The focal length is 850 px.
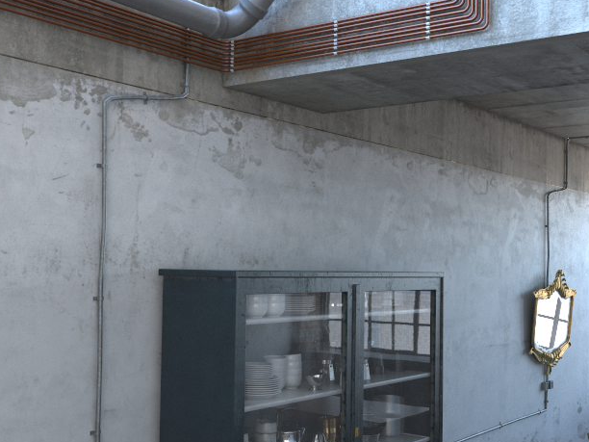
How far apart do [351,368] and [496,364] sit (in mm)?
3603

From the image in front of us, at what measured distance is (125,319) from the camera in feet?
15.2

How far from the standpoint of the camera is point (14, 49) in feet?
13.5

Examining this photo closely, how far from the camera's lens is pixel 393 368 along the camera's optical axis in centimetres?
579

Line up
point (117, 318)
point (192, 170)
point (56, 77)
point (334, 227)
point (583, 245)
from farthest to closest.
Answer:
point (583, 245), point (334, 227), point (192, 170), point (117, 318), point (56, 77)

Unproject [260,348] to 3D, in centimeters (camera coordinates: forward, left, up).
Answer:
(466, 19, -70)

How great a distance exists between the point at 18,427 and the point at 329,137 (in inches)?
123

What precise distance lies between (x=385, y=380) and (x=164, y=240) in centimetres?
186

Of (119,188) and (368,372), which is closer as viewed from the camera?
(119,188)

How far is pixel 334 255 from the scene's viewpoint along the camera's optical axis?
6250 millimetres

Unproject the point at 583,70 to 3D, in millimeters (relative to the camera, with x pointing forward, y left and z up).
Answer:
(4731, -1591, 826)

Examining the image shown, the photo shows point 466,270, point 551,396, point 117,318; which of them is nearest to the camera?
point 117,318

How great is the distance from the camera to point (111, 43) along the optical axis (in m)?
4.59

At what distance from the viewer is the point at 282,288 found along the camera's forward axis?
4786 millimetres

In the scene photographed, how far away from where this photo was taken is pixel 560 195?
32.9 feet

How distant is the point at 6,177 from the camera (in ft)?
13.3

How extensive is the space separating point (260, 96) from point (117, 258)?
5.24ft

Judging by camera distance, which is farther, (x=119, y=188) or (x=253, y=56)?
(x=253, y=56)

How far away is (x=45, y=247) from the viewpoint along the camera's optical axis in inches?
166

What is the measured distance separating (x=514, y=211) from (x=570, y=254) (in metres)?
1.75

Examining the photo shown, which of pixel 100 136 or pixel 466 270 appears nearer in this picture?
pixel 100 136

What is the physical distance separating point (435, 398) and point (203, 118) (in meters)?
2.69

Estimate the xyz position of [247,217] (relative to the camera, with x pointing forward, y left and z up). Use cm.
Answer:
(547, 30, 2)
